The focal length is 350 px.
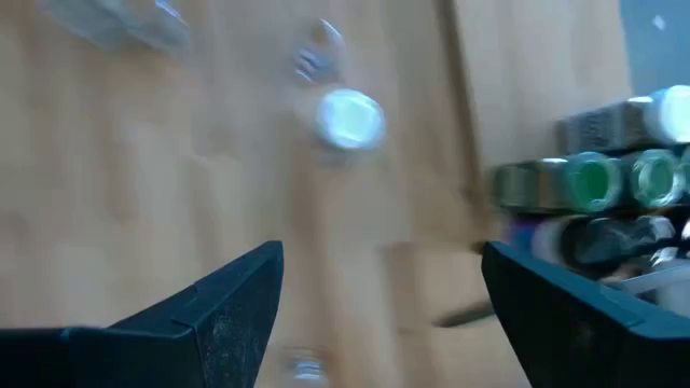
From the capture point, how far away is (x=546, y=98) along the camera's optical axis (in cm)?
36.9

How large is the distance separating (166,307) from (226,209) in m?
0.31

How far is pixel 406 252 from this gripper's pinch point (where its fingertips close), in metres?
0.29

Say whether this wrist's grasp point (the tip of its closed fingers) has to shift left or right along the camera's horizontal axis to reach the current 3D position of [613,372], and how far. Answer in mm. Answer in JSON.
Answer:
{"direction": "right", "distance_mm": 35}

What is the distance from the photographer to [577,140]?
344 mm

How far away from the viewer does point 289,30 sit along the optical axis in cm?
36.8

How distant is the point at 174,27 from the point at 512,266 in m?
0.36

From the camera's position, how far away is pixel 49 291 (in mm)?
326

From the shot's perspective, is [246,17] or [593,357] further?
[246,17]

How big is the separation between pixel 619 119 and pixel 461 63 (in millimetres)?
150

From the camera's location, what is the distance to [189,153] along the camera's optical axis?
34.9cm

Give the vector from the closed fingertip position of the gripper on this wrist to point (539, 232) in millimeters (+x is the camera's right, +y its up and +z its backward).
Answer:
(145, -12, -178)

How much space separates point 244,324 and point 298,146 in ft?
1.00

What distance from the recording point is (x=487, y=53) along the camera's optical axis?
0.36 meters

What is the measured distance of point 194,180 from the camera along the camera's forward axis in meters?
0.35

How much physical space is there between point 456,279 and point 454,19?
280mm

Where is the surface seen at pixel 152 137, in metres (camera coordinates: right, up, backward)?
(-0.198, 0.057, -0.344)

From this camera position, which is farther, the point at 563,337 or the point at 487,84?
the point at 487,84

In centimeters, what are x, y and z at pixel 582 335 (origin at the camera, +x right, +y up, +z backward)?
(4.4, -2.7, -6.6)

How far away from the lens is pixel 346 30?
378mm

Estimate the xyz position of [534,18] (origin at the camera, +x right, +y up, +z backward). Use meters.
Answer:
(0.194, 0.188, -0.368)

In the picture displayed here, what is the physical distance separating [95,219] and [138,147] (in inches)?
3.17

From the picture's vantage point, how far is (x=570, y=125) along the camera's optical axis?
1.158ft

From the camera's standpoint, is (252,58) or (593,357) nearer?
(593,357)

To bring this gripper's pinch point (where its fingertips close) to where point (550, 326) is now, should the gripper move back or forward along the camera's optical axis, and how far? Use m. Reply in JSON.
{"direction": "back", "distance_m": 0.034}
